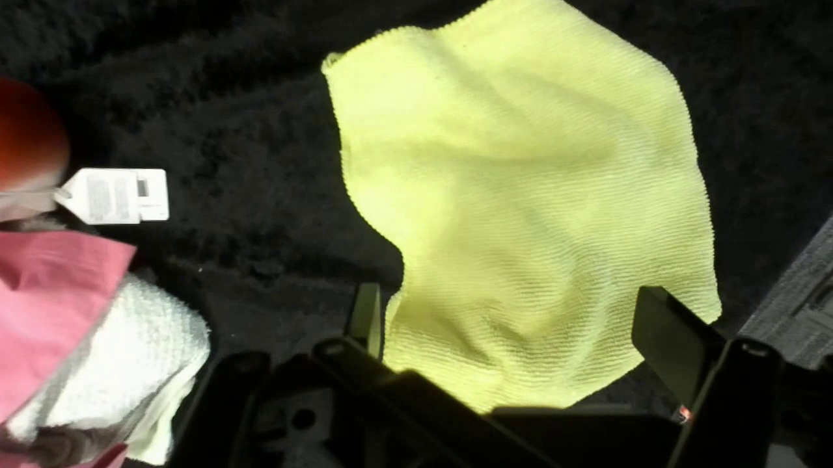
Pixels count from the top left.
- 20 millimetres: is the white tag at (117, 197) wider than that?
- Yes.
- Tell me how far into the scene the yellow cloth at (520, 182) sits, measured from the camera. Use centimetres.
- Estimated at 21.1 centimetres.
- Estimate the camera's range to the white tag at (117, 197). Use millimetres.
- 271 millimetres.
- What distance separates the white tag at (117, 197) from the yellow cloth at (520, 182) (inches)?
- Around 8.8 inches, point to point.
